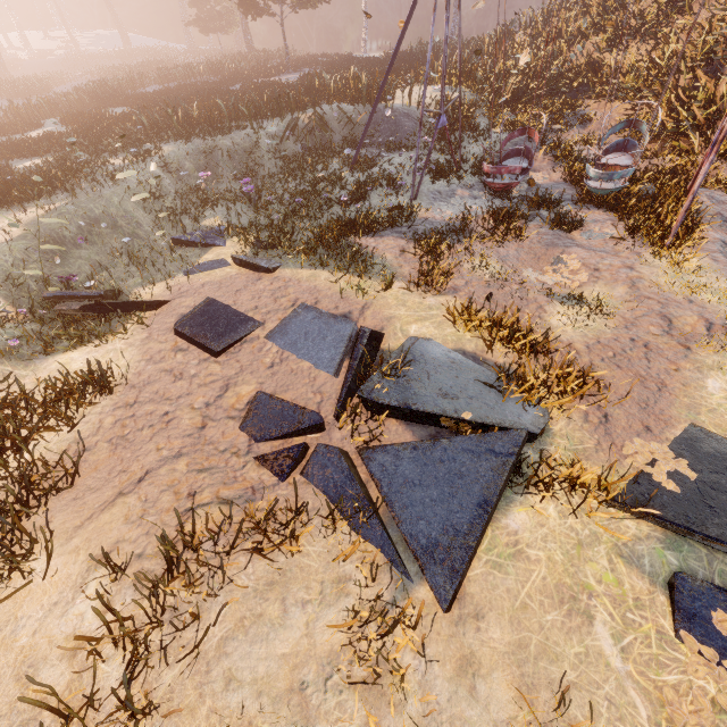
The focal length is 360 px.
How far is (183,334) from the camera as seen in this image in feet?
21.2

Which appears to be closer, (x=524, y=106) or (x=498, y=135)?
(x=498, y=135)

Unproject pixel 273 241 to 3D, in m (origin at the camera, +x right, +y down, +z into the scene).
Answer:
(-2.15, -2.91, 8.67)

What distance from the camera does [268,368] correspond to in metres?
5.77

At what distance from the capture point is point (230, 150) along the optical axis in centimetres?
1295

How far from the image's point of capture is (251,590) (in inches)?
130

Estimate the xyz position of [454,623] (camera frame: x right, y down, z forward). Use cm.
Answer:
(81, 230, 322)

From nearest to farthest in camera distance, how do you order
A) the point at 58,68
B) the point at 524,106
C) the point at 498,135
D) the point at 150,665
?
1. the point at 150,665
2. the point at 498,135
3. the point at 524,106
4. the point at 58,68

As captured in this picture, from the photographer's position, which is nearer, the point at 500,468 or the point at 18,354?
the point at 500,468

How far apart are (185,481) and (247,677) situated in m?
2.13

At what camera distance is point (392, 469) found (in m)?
4.05

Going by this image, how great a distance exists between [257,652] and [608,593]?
310cm

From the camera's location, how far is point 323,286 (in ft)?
24.3

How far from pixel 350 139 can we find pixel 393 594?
54.7 feet

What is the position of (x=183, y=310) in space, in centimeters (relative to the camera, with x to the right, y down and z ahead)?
(-356, -104, 718)

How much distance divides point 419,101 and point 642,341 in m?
13.8

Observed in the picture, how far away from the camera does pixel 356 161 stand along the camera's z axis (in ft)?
42.5

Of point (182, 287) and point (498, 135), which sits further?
point (498, 135)

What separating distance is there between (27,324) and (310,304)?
17.4 feet

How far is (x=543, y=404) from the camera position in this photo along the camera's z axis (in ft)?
15.5

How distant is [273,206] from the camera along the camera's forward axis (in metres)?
10.9

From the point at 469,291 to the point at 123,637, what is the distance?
663cm

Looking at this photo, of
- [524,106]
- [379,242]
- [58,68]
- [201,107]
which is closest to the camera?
[379,242]
